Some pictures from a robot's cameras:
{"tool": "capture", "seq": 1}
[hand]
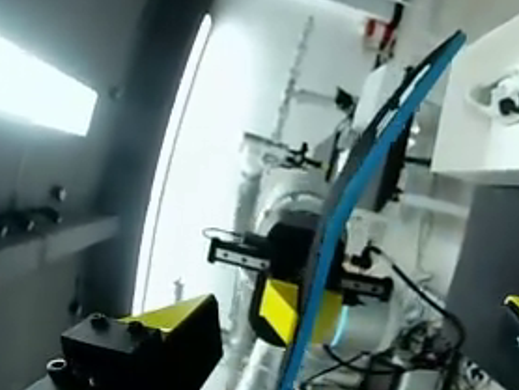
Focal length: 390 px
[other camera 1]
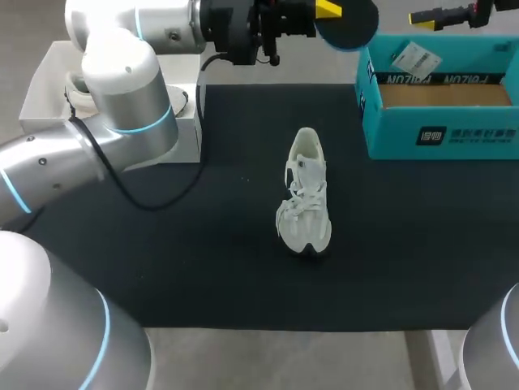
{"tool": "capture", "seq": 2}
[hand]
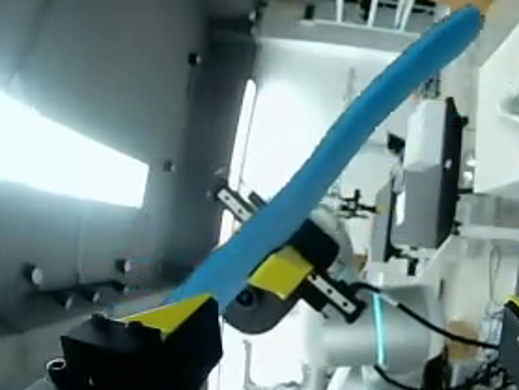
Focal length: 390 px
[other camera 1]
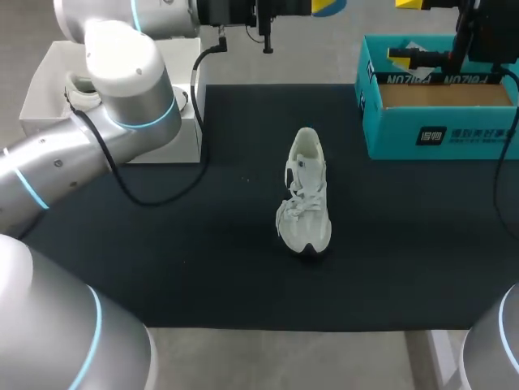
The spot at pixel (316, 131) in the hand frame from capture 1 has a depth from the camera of 4.42 meters.
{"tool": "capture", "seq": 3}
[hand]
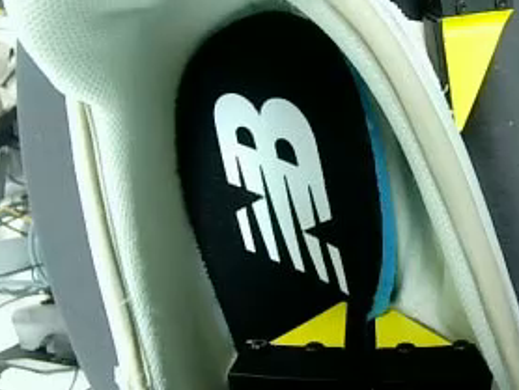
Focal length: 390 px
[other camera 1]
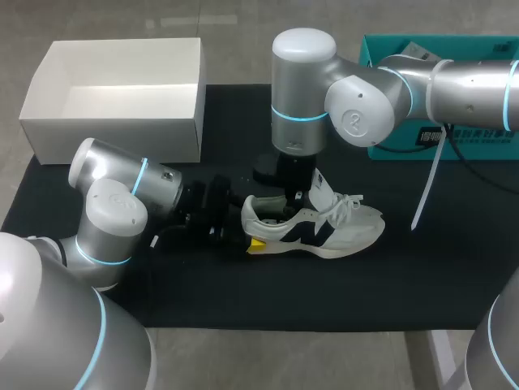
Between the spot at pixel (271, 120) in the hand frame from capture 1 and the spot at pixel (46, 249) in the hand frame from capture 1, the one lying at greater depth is the spot at pixel (271, 120) in the hand frame from capture 1.
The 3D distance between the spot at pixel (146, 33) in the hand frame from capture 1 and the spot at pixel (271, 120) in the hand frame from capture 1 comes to 2.07 meters.
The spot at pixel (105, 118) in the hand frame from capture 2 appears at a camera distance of 3.57 meters.
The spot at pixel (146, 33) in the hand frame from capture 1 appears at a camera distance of 4.79 meters.
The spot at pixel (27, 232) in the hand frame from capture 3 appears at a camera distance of 0.86 meters.
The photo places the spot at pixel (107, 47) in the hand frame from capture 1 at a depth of 4.08 meters.
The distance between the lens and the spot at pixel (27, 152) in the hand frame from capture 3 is 0.22 meters.
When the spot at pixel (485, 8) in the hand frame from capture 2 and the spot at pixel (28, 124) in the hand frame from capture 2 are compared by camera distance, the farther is the spot at pixel (485, 8) in the hand frame from capture 2.
